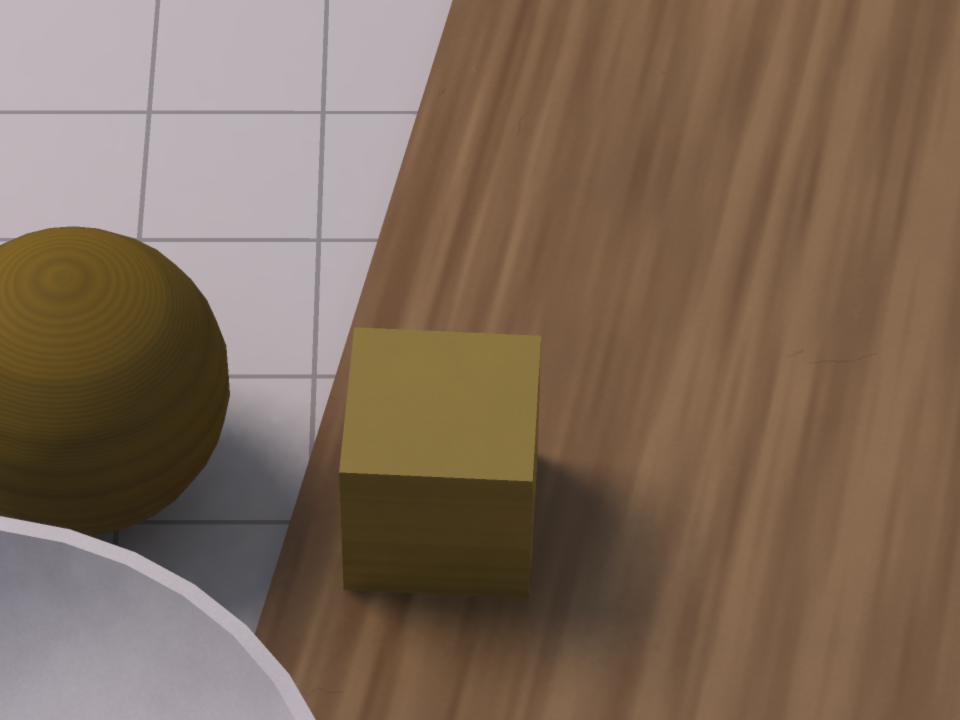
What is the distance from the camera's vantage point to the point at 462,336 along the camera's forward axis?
2.136 ft

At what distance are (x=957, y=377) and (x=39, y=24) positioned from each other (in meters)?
0.210

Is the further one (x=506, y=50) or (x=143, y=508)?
(x=506, y=50)

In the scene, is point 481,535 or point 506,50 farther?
point 506,50

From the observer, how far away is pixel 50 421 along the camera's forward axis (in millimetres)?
626

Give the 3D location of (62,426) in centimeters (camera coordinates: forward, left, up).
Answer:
(62.6, 7.3, -1.2)

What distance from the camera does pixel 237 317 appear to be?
0.702m

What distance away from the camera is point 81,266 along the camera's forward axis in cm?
63.5

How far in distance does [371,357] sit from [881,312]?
0.369ft

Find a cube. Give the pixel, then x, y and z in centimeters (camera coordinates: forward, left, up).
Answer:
(440,462), at (63.2, 0.7, -1.8)

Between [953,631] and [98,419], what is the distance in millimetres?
160

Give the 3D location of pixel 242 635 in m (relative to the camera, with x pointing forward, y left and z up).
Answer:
(0.601, 0.040, -0.046)

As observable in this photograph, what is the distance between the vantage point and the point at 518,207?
0.719 meters

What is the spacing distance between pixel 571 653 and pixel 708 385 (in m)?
0.069

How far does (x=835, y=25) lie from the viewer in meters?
0.754

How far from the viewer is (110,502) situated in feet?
2.091

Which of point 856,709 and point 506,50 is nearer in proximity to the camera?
point 856,709

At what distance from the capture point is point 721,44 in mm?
750
